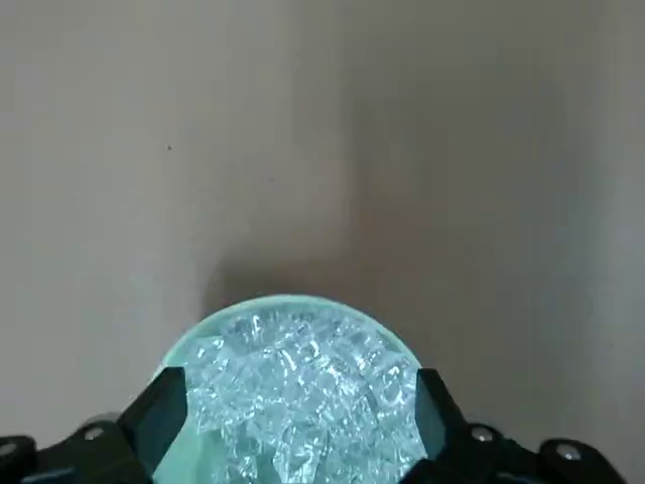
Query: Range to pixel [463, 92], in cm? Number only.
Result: 21.0
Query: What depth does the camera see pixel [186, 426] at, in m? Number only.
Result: 0.179
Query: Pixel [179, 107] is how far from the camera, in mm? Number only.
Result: 210
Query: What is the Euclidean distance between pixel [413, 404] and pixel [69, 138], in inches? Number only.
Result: 8.9
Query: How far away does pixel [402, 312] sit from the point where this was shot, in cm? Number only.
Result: 22.2
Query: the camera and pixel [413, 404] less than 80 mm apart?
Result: no
